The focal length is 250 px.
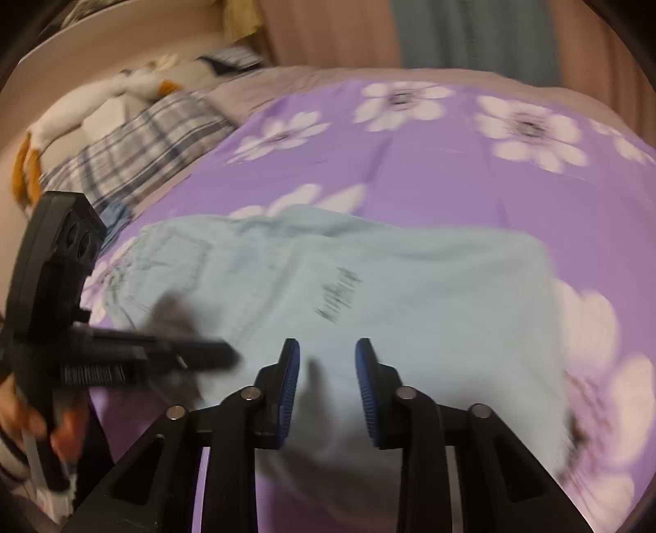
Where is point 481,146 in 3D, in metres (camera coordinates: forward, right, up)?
(0.287, 0.229, 0.200)

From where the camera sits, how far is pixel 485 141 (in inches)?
11.38

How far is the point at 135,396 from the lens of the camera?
0.404ft

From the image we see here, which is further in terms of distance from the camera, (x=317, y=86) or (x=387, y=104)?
(x=317, y=86)

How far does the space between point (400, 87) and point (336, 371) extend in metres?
0.593

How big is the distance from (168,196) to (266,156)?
26.6 cm

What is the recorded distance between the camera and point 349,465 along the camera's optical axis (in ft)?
0.336

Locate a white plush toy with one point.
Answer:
(102, 99)

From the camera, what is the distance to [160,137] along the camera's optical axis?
1.873ft

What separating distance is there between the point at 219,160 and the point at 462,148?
0.539 meters

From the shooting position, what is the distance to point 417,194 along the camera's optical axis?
0.766ft

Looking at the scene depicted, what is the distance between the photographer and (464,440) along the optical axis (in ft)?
0.201

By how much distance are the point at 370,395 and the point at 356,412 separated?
0.157ft

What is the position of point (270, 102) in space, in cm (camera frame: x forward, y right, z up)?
(70.6, -20.0, 62.4)

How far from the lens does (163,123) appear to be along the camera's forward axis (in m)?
0.575

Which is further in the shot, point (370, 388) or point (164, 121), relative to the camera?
point (164, 121)

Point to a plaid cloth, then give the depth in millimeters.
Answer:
[135,152], 529 millimeters

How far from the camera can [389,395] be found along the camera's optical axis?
0.080m

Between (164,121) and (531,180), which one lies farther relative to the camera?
(164,121)
